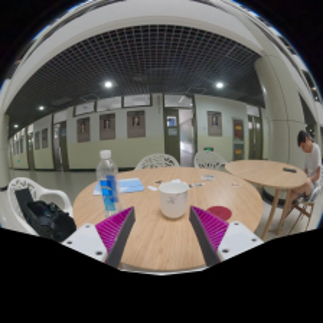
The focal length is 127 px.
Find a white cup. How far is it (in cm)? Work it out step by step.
Location: (173, 199)
Edges: (160, 199), (186, 199)
Span in pixels = 186 - 160 = 26 px
True span: about 7.7 cm
Depth = focal length * true span / span in pixels = 127 * 7.7 / 26 = 37.6 cm
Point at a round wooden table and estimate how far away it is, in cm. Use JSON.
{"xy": [152, 239], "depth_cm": 28.0}
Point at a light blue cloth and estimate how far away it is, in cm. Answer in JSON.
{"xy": [132, 185], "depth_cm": 69.1}
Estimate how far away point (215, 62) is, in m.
1.95
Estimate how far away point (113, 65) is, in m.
1.93
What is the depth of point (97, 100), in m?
3.73
